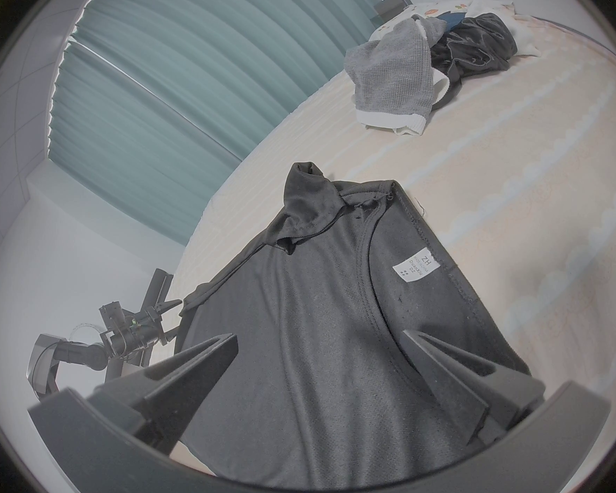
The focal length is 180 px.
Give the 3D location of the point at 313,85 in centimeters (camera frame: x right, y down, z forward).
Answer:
(3.2, -119.6, 106.8)

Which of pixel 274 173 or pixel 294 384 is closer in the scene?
pixel 294 384

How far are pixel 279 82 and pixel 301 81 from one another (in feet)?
0.545

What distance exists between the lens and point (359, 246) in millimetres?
171

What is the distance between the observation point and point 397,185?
0.161m

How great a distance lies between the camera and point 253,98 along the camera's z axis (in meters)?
1.095

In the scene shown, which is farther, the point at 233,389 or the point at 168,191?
the point at 168,191

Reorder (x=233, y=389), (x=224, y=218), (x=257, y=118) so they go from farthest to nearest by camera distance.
(x=257, y=118), (x=224, y=218), (x=233, y=389)

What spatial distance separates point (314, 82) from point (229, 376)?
1633mm

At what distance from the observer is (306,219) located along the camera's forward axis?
23.9 centimetres

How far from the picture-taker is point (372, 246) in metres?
0.161

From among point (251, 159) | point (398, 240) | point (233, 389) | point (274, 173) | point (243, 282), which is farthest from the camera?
point (251, 159)

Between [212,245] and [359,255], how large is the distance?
0.570 m

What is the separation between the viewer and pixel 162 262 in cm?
198.4

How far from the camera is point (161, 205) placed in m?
1.722

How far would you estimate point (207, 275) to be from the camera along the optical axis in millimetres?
480

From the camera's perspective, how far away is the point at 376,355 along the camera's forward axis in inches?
4.50

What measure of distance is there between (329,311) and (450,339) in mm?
102

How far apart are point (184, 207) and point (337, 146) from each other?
6.893ft

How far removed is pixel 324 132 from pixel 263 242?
0.994 ft

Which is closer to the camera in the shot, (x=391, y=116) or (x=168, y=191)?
(x=391, y=116)

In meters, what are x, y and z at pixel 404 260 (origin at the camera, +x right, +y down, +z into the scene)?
(0.077, 0.012, 0.134)

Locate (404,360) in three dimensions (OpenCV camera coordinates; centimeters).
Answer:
(6.4, 7.7, 10.0)
